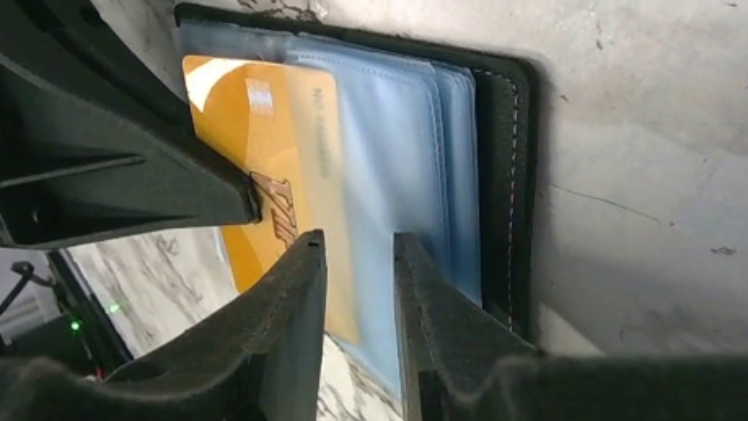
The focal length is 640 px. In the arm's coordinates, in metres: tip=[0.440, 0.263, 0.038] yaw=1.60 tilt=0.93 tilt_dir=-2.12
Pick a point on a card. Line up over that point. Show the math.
Card: pixel (250, 141)
Where the gripper would land: (396, 228)
Gap right in the picture: about -0.055 m
Gap up in the picture: about 0.009 m
Picture right, in the arm's axes = (cos(yaw), sin(yaw)) = (cos(1.60), sin(1.60)) = (-0.029, 1.000)
Picture up, in the arm's axes = (-sin(yaw), cos(yaw)) = (-1.000, -0.029)
Move = gap right * picture right + gap up * picture up = -0.055 * (-0.029, 1.000) + 0.009 * (-1.000, -0.029) = (-0.007, -0.055) m
Goal = tip + move = (0.440, 0.263) + (-0.007, -0.055) = (0.433, 0.208) m
Length of the move = sqrt((-0.007)^2 + (-0.055)^2) = 0.055 m
Already lined up (within 0.02 m)? 0.055 >= 0.02, so no
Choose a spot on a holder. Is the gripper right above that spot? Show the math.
Holder: pixel (413, 173)
Where the gripper would land: (396, 228)
Gap right in the picture: about 0.006 m
Gap up in the picture: about 0.017 m
Picture right, in the arm's axes = (cos(yaw), sin(yaw)) = (cos(1.60), sin(1.60)) = (-0.029, 1.000)
Picture up, in the arm's axes = (-sin(yaw), cos(yaw)) = (-1.000, -0.029)
Move = gap right * picture right + gap up * picture up = 0.006 * (-0.029, 1.000) + 0.017 * (-1.000, -0.029) = (-0.017, 0.006) m
Goal = tip + move = (0.440, 0.263) + (-0.017, 0.006) = (0.423, 0.269) m
Length of the move = sqrt((-0.017)^2 + 0.006^2) = 0.018 m
Lined up (within 0.02 m)? 0.018 < 0.02, so yes
